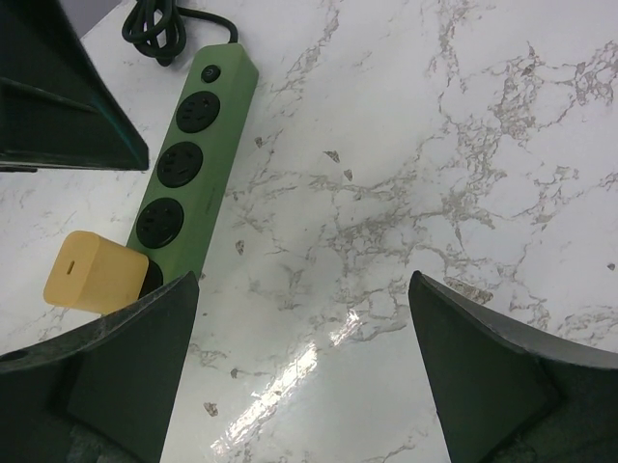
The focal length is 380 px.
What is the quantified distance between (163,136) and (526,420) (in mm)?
326

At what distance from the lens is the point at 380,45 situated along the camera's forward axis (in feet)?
0.954

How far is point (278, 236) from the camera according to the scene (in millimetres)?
258

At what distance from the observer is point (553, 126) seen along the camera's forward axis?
22.9 cm

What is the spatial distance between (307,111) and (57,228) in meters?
0.238

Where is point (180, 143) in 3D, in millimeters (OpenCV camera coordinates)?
(-92, -65, 272)

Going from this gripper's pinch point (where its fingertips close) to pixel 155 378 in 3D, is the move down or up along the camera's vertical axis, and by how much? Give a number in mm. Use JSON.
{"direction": "down", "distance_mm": 22}

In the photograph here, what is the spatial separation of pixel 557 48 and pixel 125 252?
305 mm

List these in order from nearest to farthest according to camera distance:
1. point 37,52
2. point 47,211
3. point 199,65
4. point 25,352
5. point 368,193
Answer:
point 25,352 < point 37,52 < point 368,193 < point 199,65 < point 47,211

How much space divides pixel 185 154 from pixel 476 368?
23.4 centimetres

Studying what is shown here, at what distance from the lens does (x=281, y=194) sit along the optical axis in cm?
26.9

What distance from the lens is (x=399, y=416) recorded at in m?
0.199

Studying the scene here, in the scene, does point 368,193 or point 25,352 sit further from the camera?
point 368,193

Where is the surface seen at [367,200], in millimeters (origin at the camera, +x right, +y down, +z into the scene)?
(39, -21, 248)

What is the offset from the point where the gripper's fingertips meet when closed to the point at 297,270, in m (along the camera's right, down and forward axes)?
(-0.004, 0.004, 0.096)

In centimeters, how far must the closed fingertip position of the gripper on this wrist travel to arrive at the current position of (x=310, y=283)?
9.1

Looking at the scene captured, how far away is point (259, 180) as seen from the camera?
10.99 inches

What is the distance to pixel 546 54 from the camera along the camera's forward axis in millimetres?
247

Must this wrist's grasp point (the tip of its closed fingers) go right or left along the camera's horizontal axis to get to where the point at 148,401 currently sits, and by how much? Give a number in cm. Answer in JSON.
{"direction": "left", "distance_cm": 4.2}

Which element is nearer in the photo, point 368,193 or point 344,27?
point 368,193

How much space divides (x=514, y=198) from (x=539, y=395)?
18.0 cm

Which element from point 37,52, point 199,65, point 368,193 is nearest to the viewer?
point 37,52

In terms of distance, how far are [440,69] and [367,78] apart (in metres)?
0.052

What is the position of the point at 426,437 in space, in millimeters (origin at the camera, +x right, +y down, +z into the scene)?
(61, 105, 192)

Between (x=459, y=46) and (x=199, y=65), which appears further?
(x=199, y=65)

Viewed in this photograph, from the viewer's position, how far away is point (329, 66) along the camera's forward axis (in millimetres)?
299

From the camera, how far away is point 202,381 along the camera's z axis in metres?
0.238
